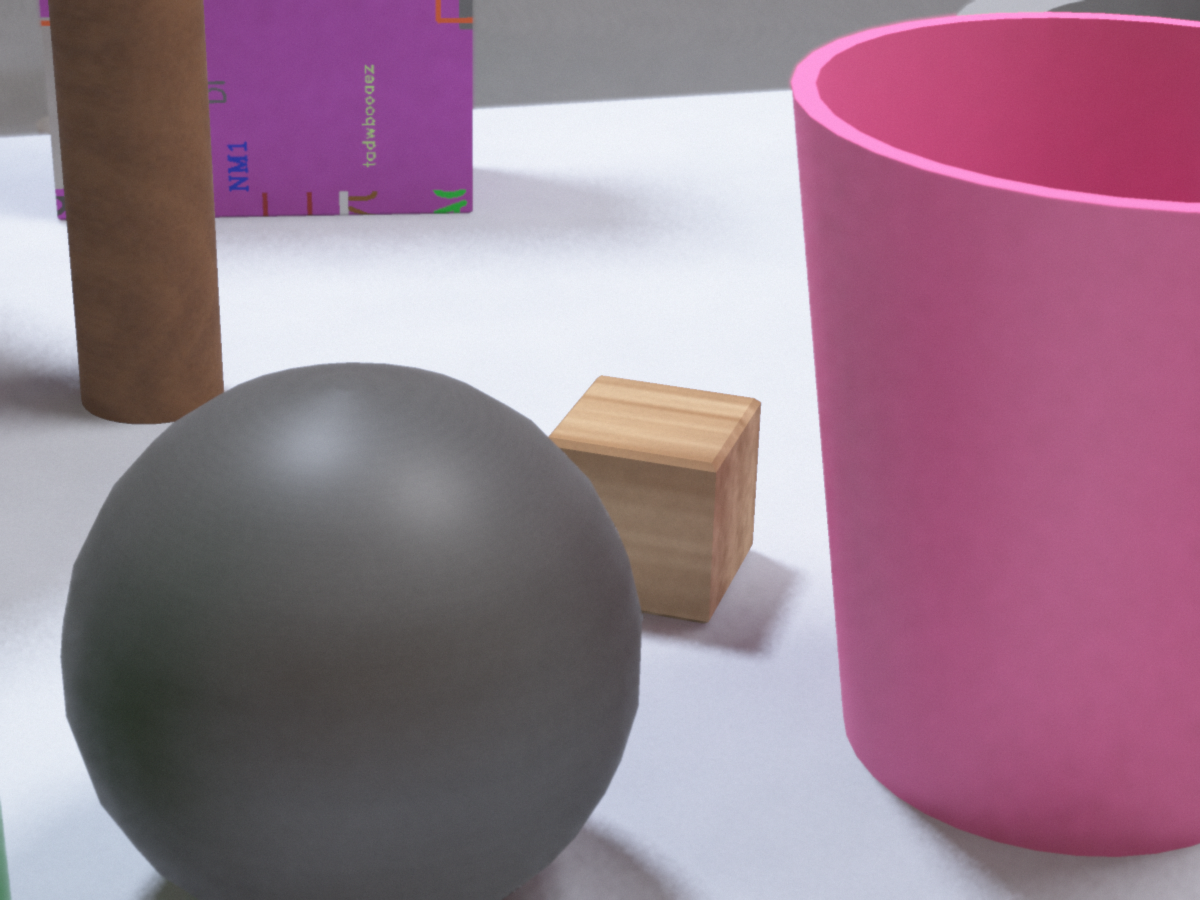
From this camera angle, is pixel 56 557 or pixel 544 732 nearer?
pixel 544 732

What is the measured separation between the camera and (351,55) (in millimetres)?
478

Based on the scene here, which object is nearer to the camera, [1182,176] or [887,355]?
[887,355]

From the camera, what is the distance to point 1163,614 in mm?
260

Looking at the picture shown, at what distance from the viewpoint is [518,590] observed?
0.232m

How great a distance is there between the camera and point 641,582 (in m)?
0.332

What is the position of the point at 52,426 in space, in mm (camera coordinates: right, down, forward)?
(-96, -4, 390)

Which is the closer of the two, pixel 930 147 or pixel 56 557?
pixel 930 147

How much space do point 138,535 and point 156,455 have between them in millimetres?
12

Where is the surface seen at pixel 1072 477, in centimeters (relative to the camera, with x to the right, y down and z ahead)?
(5.4, 0.3, 25.1)

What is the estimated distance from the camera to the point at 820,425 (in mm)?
288

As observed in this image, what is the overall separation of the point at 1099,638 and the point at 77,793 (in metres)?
0.131

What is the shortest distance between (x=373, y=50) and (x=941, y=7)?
2869 millimetres

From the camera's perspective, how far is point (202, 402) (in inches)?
15.58

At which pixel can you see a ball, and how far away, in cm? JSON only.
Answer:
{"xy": [351, 642], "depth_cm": 22.5}

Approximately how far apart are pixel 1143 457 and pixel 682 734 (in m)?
0.084

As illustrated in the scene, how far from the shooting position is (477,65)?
9.509 ft

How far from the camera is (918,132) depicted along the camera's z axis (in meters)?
0.302
